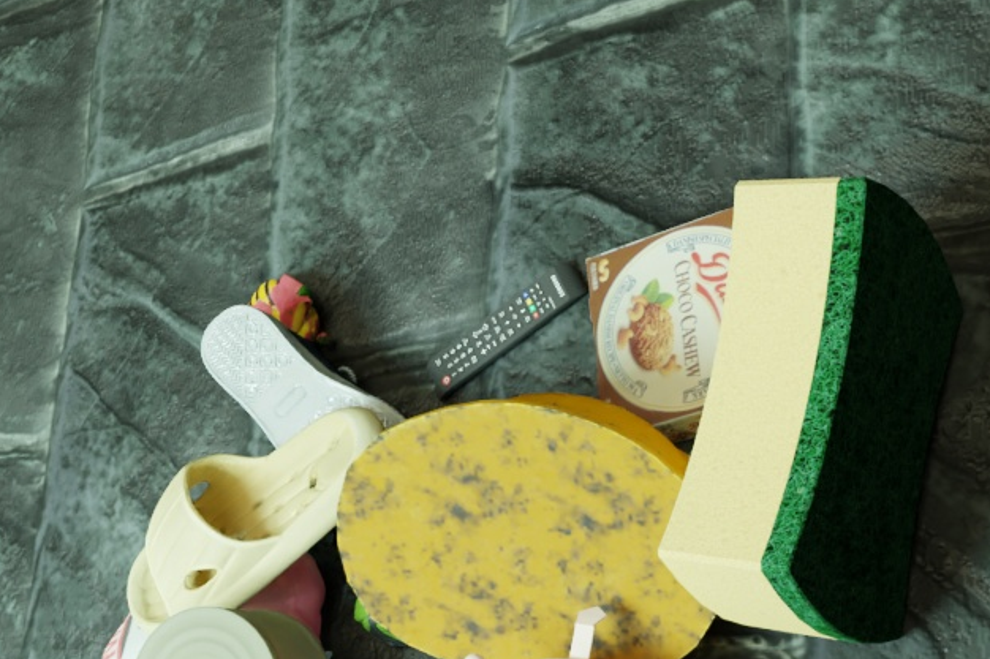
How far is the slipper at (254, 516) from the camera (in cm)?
107.0
